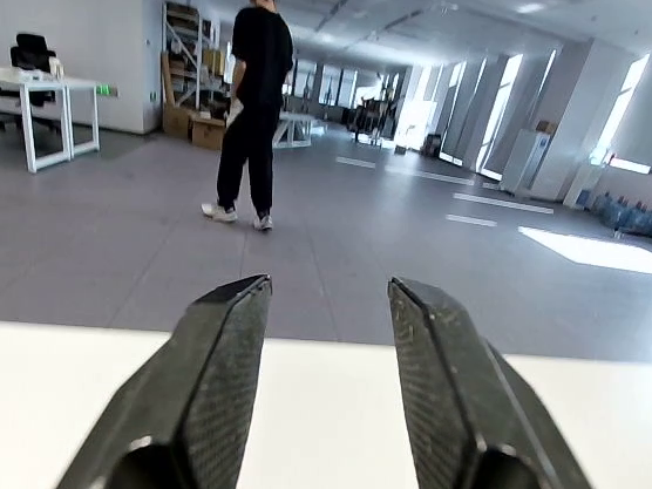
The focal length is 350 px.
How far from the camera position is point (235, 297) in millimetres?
75

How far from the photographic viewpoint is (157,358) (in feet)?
0.199

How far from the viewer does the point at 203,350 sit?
0.203 ft

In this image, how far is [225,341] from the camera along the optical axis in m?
0.066

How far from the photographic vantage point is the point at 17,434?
0.947 ft

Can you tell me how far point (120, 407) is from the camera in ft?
0.183

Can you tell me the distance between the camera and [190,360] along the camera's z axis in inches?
2.36

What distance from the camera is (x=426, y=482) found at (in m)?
0.063

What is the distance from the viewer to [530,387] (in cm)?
5.7
